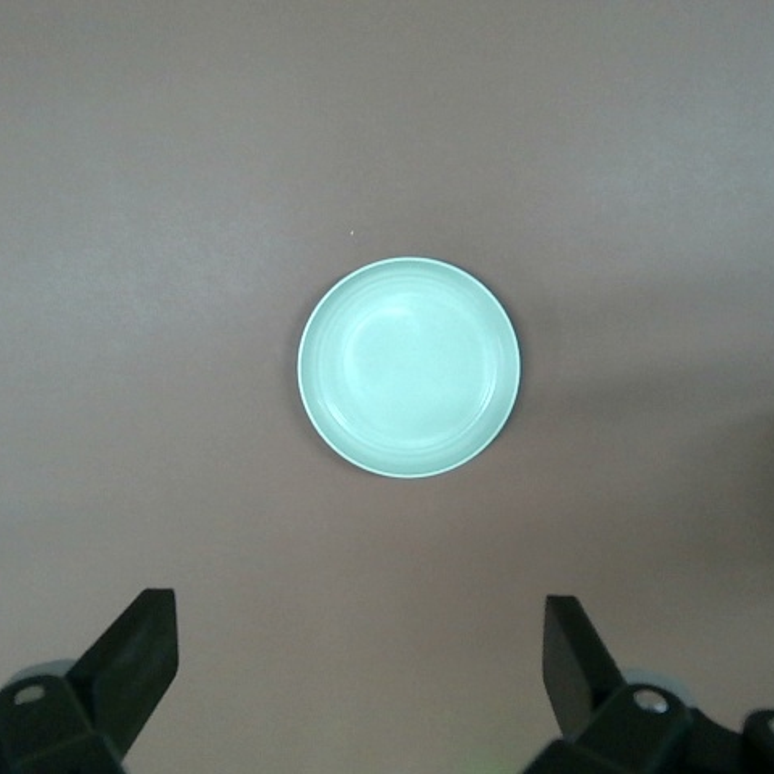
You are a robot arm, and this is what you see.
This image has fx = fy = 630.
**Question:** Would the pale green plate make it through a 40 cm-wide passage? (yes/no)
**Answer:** Yes

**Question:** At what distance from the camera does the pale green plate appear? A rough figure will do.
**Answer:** 54 cm

